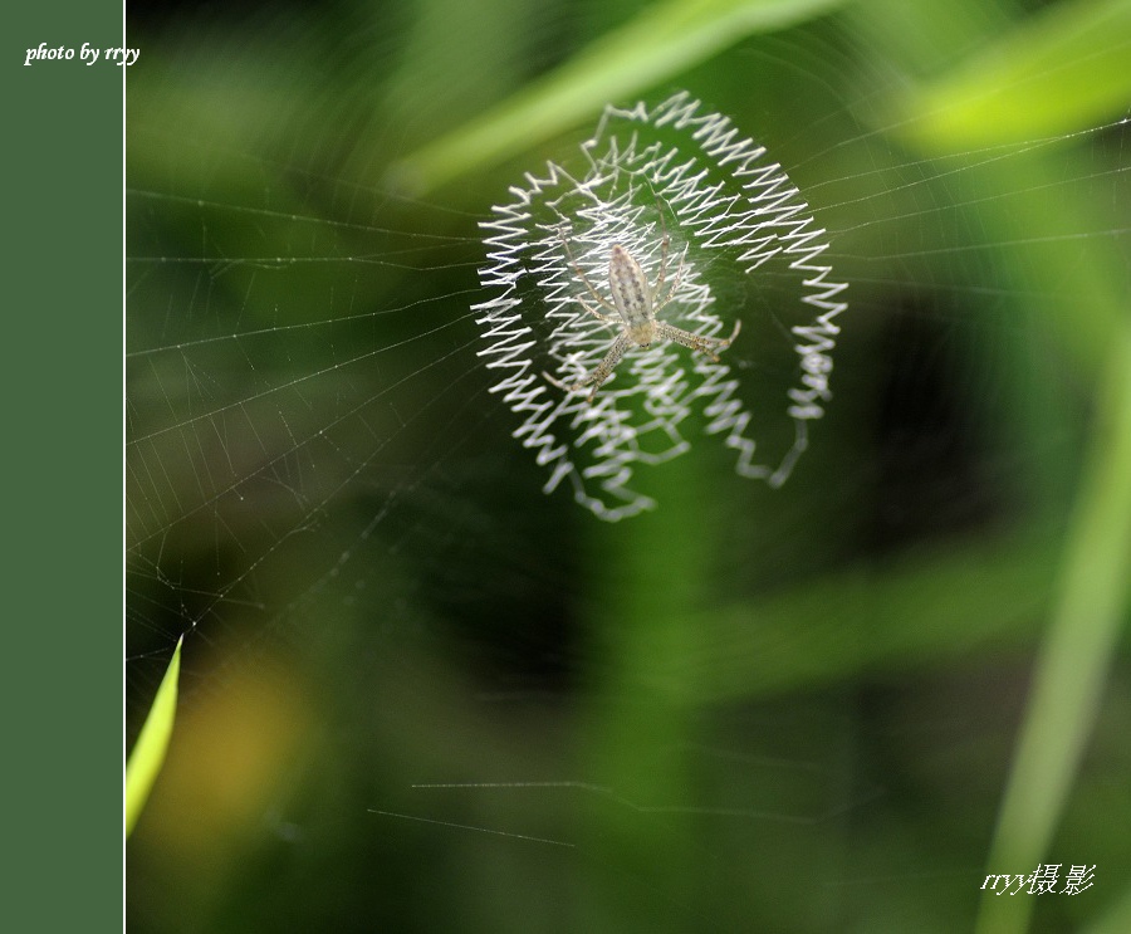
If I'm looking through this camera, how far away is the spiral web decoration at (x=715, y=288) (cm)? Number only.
9.5
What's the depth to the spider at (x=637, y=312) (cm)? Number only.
9.4
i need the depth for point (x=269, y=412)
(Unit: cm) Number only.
9.0
